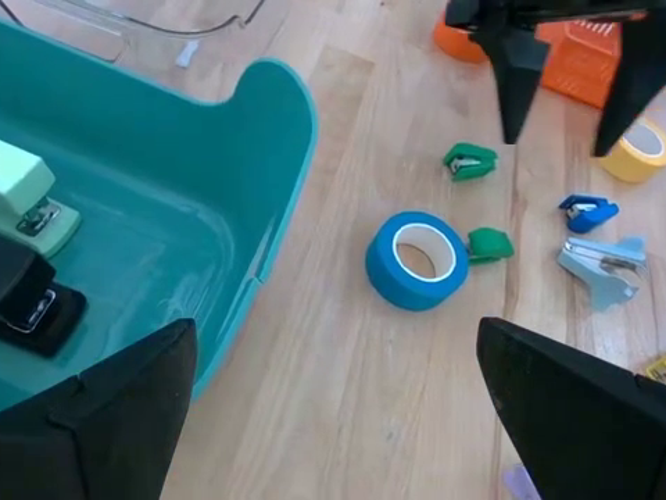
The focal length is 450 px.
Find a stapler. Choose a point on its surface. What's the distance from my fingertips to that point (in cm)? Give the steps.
Where the fingertips would meet: pixel (335, 333), depth ≈ 11.0 cm
Stapler: pixel (593, 261), depth ≈ 31.8 cm
Forward = object depth − fingertip depth = 31.8 − 11.0 = 20.8 cm
Right of the fingertips ≈ 20.4 cm
Down from the fingertips ≈ -1.4 cm
Distance = √(forward² + right² + down²) = √(20.8² + 20.4² + (-1.4)²) = 29.2 cm
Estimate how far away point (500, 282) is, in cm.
31.2
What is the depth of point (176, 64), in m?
0.351
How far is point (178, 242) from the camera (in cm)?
27.3
